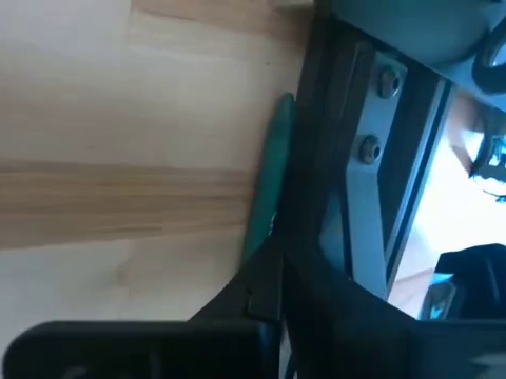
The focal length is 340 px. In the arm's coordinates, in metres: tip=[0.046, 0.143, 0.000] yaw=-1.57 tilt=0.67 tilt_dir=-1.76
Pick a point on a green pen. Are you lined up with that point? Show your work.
Green pen: at (266, 180)
Spot straight below the gripper: (253, 229)
Gap right in the picture ≈ 0.005 m
Gap up in the picture ≈ 0.017 m
Picture right, in the arm's axes = (cos(yaw), sin(yaw)) = (cos(-1.57), sin(-1.57)) = (0.001, -1.000)
Picture up, in the arm's axes = (-sin(yaw), cos(yaw)) = (1.000, 0.001)
Move = gap right × picture right + gap up × picture up = 0.005 × (0.001, -1.000) + 0.017 × (1.000, 0.001) = (0.017, -0.005) m
Goal = tip + move = (0.046, 0.143) + (0.017, -0.005) = (0.063, 0.138) m
Length of the move = √(0.017² + (-0.005)²) = 0.018 m
Lined up (within 0.02 m)? 0.018 < 0.02, so yes
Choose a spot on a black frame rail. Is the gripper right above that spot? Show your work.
Black frame rail: at (357, 180)
Spot straight below the gripper: (253, 229)
Gap right in the picture ≈ 0.024 m
Gap up in the picture ≈ 0.020 m
Picture right, in the arm's axes = (cos(yaw), sin(yaw)) = (cos(-1.57), sin(-1.57)) = (0.001, -1.000)
Picture up, in the arm's axes = (-sin(yaw), cos(yaw)) = (1.000, 0.001)
Move = gap right × picture right + gap up × picture up = 0.024 × (0.001, -1.000) + 0.020 × (1.000, 0.001) = (0.020, -0.024) m
Goal = tip + move = (0.046, 0.143) + (0.020, -0.024) = (0.066, 0.119) m
Length of the move = √(0.020² + (-0.024)²) = 0.031 m
Lined up (within 0.02 m)? 0.031 ≥ 0.02, so no
